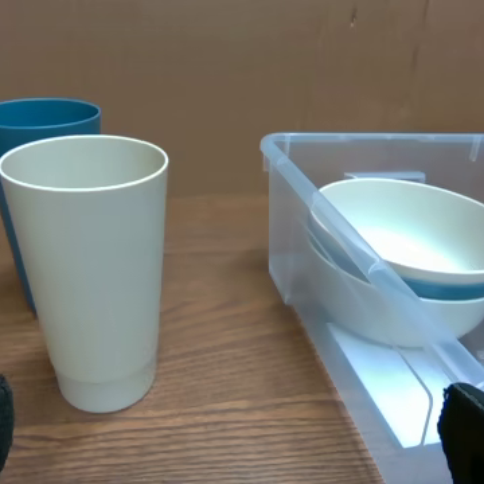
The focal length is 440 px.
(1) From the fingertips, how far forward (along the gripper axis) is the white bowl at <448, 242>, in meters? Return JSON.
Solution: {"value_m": 0.292}
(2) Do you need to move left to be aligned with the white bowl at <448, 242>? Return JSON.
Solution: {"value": false}
